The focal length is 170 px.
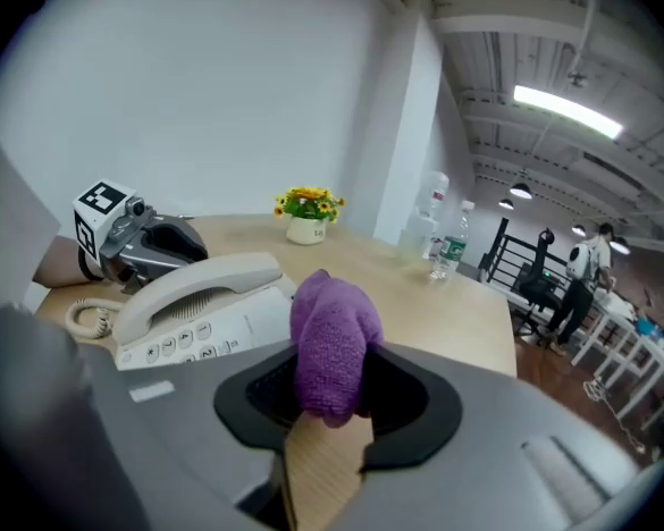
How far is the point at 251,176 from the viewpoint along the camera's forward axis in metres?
0.710

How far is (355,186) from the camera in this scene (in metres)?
1.113

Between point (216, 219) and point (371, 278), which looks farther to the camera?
point (216, 219)

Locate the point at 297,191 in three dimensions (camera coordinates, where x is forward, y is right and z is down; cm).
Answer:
(45.0, -9.6, -20.6)

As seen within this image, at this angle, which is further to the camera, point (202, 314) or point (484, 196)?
point (484, 196)

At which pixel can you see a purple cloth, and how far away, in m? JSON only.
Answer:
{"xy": [335, 344], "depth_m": 0.081}

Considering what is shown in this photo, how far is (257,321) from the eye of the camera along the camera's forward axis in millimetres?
142

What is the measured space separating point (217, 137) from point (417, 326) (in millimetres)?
926

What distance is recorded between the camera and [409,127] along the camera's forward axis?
33.90 inches

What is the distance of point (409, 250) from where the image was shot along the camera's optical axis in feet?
1.625

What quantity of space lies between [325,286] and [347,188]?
113.2cm

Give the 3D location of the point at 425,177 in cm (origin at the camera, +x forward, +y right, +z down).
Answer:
(143.5, 91.3, -86.7)

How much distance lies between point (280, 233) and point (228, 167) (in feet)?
1.380

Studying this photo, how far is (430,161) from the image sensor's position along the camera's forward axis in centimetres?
182.5

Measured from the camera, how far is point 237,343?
0.406ft

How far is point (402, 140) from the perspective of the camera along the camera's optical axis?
87.3cm

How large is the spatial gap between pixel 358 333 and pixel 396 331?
0.188 meters

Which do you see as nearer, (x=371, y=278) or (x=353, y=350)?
(x=353, y=350)
